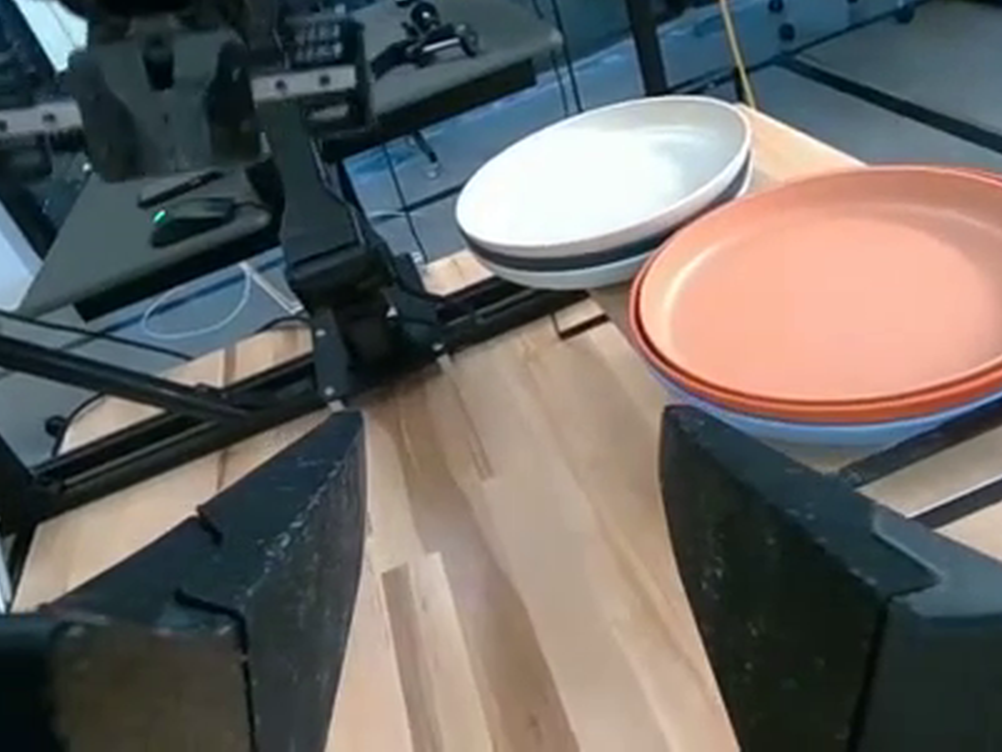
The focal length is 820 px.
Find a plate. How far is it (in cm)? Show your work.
Position in the image: (620, 168)
Edge pixels: (458, 224), (750, 134)
Size in pixels = sqrt((750 - 458)^2 + (224 - 134)^2) = 306 px
Physical size ≈ 19.6 cm
Depth = focal length * physical size / size in pixels = 820 * 19.6 / 306 = 52.5 cm
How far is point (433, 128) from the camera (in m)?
1.04
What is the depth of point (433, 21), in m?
1.16
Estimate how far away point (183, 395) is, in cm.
73.6
